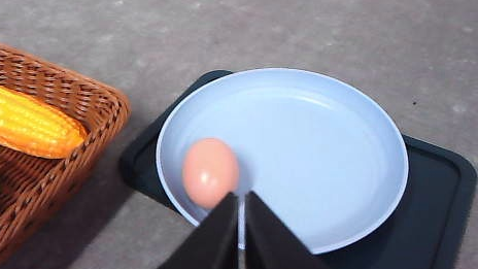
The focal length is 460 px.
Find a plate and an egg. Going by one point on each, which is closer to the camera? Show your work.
Plate: at (320, 152), depth ≈ 39.9 cm
Egg: at (211, 169), depth ≈ 34.1 cm
Depths: 34.1 < 39.9
Answer: egg
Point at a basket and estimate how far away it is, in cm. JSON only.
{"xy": [48, 187], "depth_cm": 31.2}
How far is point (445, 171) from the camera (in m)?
0.392
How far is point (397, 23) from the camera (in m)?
0.573
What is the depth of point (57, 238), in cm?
35.0
